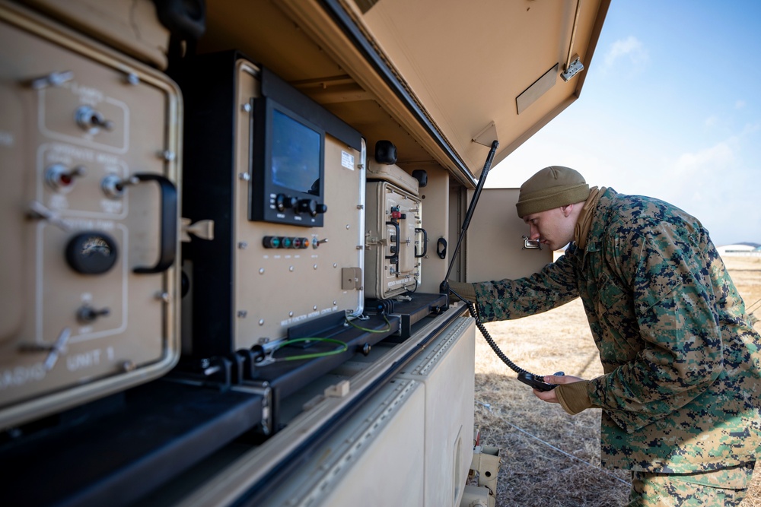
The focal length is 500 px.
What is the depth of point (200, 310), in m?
0.763
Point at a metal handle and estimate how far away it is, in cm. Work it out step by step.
Position in the image: (166, 224)
Edges: (163, 270), (164, 177)
Size in the image = √((164 - 163)² + (270 - 177)²) = 93 px
Actual size ≈ 11.0 cm
Distance = focal length · actual size / size in the image = 500 · 11.0 / 93 = 59.1 cm
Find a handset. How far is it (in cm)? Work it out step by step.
Position in the image: (536, 381)
Edges: (518, 377), (557, 386)
Size in the image = √((557 - 518)² + (386 - 377)²) = 40 px
Actual size ≈ 11.5 cm
Distance = focal length · actual size / size in the image = 500 · 11.5 / 40 = 143.8 cm
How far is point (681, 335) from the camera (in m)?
1.079
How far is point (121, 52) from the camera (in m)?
0.582
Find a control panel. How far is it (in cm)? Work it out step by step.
Position in the image: (393, 239)
Edges: (393, 296), (398, 169)
Size in the image = √((398 - 393)² + (296 - 169)²) = 127 px
Actual size ≈ 35.0 cm
Distance = focal length · actual size / size in the image = 500 · 35.0 / 127 = 137.8 cm
